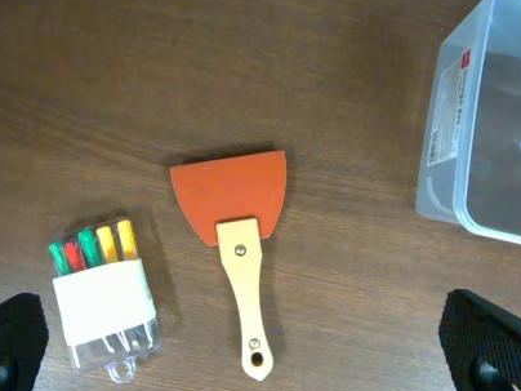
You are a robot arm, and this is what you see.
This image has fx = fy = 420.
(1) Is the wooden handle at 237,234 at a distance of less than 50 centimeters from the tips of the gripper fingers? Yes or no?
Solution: Yes.
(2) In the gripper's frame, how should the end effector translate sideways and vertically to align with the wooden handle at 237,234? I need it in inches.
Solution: Left 0.3 inches, down 5.1 inches.
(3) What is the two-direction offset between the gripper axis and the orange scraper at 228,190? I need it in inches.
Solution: Left 0.6 inches, down 4.0 inches.
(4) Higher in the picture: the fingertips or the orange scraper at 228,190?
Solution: The orange scraper at 228,190.
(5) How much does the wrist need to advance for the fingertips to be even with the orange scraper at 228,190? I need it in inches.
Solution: 9.4 inches.
